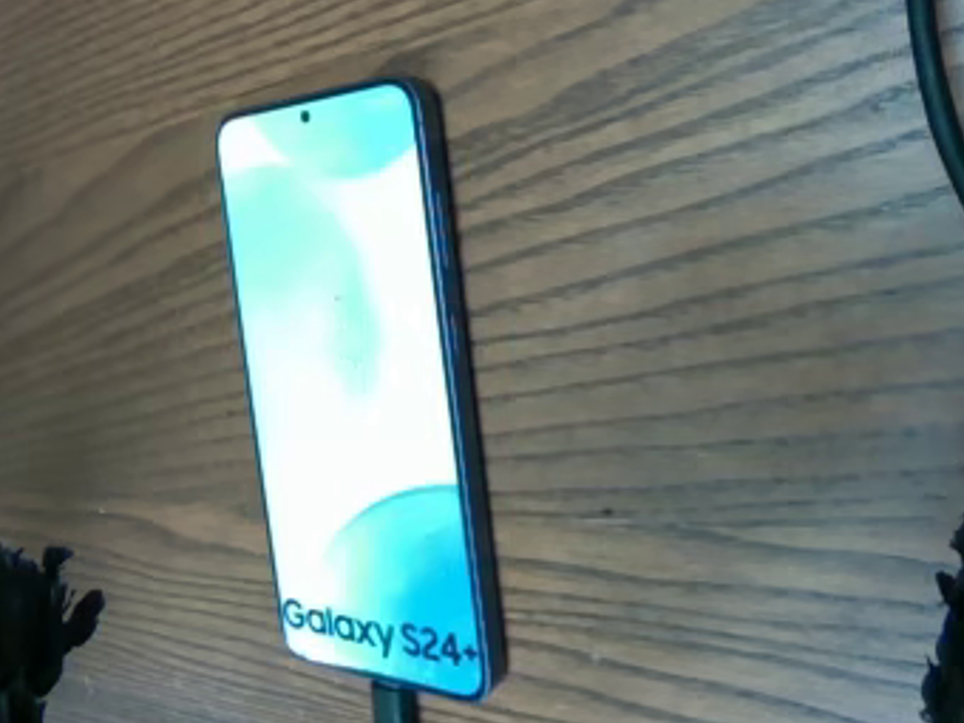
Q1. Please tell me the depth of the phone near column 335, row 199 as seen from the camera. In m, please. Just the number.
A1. 0.238

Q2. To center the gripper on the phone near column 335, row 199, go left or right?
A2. left

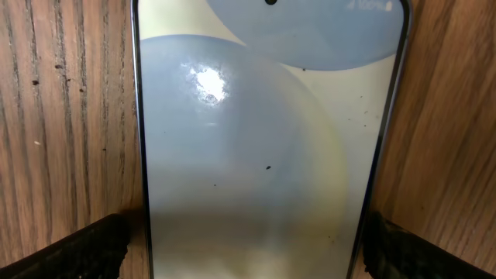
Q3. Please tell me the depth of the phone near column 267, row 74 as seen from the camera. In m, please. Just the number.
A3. 0.072

